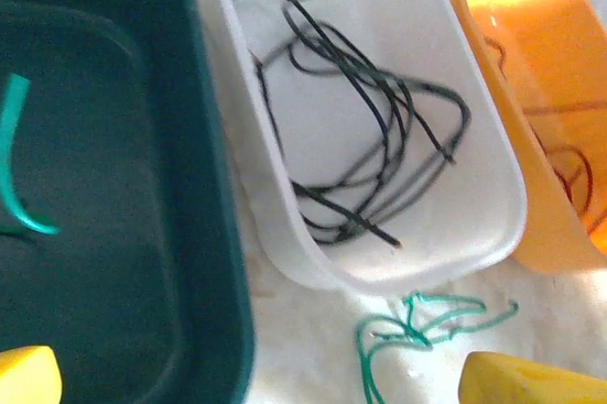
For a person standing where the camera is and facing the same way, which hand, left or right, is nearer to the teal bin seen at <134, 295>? left
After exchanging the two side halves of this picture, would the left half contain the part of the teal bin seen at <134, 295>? no
